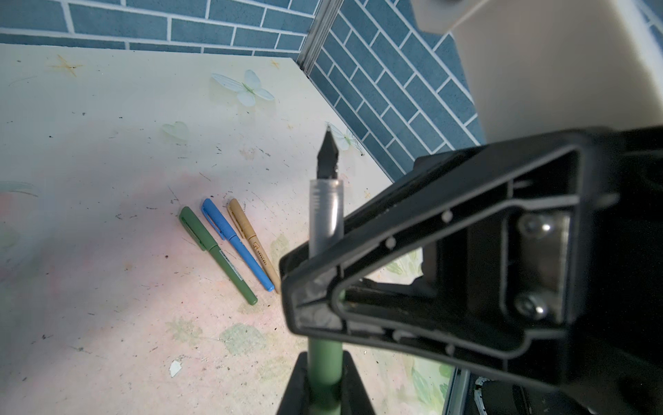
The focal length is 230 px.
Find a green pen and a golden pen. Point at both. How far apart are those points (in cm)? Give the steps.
Green pen: at (194, 227), depth ≈ 27.5 cm
Golden pen: at (238, 217), depth ≈ 30.9 cm
Gap in the image plane ≈ 4.1 cm
Depth gap = 30.9 − 27.5 = 3.4 cm
Total distance = √(gap in the image plane² + depth gap²) = √(4.1² + 3.4²) = 5.3 cm
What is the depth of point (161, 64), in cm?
36.8
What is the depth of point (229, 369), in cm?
23.8
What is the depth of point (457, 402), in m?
0.366
